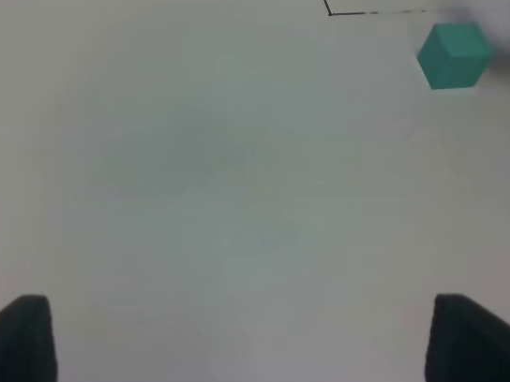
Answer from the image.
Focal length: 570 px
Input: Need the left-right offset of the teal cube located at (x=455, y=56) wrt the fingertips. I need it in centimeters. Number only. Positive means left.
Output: -18.1
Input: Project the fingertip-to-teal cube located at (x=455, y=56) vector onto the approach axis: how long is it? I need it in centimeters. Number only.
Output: 36.5
